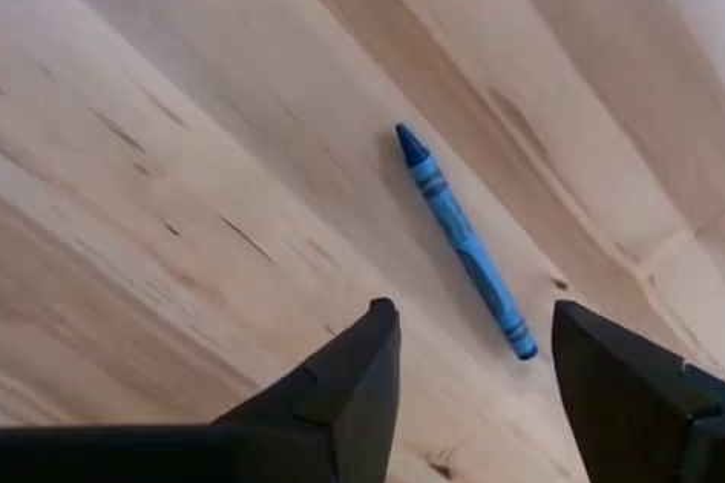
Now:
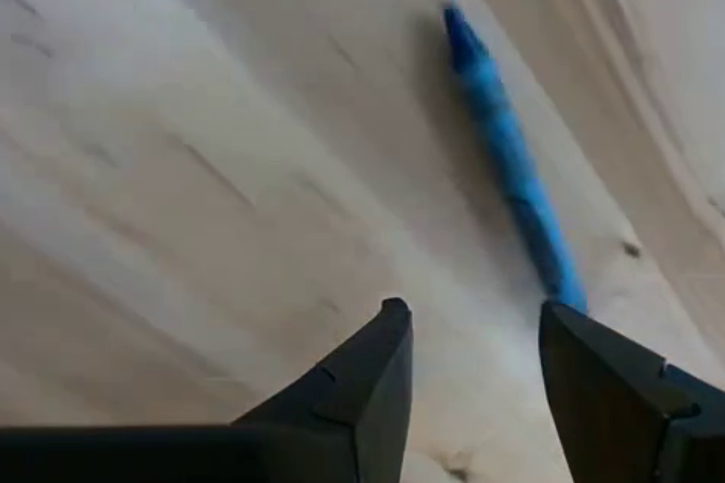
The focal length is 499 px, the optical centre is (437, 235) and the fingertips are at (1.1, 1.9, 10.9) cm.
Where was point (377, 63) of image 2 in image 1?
[354, 163]
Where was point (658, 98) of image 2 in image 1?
[561, 173]
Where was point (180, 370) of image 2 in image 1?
[219, 376]
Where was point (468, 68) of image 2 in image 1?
[417, 164]
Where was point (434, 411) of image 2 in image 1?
[418, 416]
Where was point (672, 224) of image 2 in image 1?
[589, 264]
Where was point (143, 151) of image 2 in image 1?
[203, 228]
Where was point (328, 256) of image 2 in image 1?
[326, 294]
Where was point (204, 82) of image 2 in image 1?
[243, 182]
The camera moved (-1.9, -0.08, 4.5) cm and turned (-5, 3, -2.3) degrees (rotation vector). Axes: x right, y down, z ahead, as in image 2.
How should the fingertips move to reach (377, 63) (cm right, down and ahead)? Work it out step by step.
Match in image 1: (354, 163)
Lens distortion: small
Without the rotation = (354, 163) rotated by (5, -3, 2.3) degrees = (329, 113)
Disparity in y = 113 - 63 = 50 px
Pixels from centre = 113 - 235 = -122 px
Depth = (focal length × move down - pixels from centre × move ahead) / disparity = (499 × (-0.08) - (-122) × 4.5) / 50 = (-39.92 - (-549)) / 50 = 509.08 / 50 = 10.2 cm
Right of the camera = (x - centre x) × depth / focal length = (377 - 437) × 10.2 / 499 = -1.2 cm
Down from the camera = (y - centre y) × depth / focal length = (63 - 235) × 10.2 / 499 = -3.5 cm
Offset = (right, down, depth) - fingertips = (-1.2, -3.5, 10.2) - (1.1, 1.9, 10.9) = (-2.3, -5.4, -0.7) cm
Would the fingertips close on that exact spot? no
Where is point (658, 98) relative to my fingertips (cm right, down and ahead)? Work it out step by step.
Match in image 1: (561, 173)
Lens distortion: small
Without the rotation = (561, 173) rotated by (5, -3, 2.3) degrees = (538, 134)
Disparity in x = 538 - 658 = -120 px
Pixels from centre = 538 - 437 = 101 px
Depth = (focal length × move right - pixels from centre × move ahead) / disparity = (499 × (-1.9) - 101 × 4.5) / (-120) = (-948.1 - 454.5) / (-120) = -1402.6 / (-120) = 11.7 cm
Right of the camera = (x - centre x) × depth / focal length = (658 - 437) × 11.7 / 499 = 5.2 cm
Down from the camera = (y - centre y) × depth / focal length = (98 - 235) × 11.7 / 499 = -3.2 cm
Offset = (right, down, depth) - fingertips = (5.2, -3.2, 11.7) - (1.1, 1.9, 10.9) = (4.1, -5.1, 0.8) cm
Would the fingertips close on that exact spot? no
